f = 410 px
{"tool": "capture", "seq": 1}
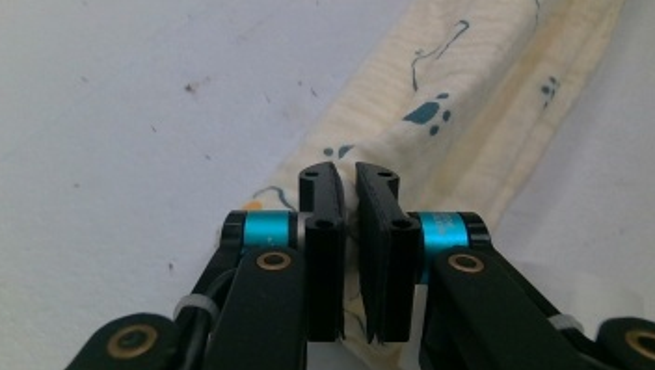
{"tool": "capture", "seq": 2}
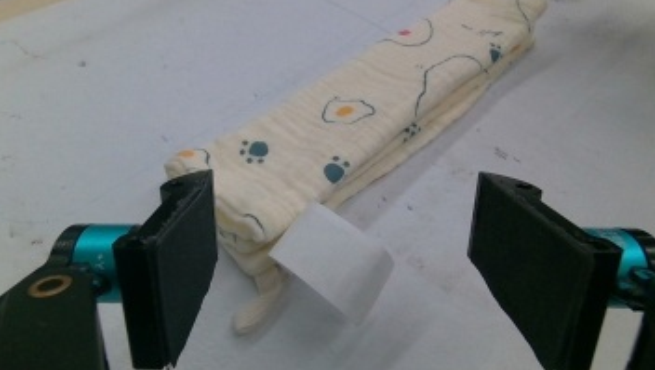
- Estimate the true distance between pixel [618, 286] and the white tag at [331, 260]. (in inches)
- Around 3.8 inches.
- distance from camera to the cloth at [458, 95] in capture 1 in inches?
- Around 5.1 inches.
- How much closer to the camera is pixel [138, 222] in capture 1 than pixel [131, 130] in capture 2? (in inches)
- 3.4 inches.
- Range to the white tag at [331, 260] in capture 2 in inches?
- Around 6.2 inches.
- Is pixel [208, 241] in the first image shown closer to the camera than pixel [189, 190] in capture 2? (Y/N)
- N.
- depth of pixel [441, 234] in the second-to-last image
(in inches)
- Around 3.2 inches.
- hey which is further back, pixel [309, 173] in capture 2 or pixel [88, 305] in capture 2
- Pixel [309, 173] in capture 2.
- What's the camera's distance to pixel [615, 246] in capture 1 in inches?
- Around 5.4 inches.
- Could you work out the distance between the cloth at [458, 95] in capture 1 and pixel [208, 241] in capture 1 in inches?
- Around 3.8 inches.
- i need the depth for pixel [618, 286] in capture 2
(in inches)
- Around 2.9 inches.
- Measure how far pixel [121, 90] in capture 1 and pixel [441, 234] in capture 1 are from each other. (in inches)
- Around 6.7 inches.
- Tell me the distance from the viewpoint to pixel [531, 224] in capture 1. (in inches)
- Around 5.6 inches.
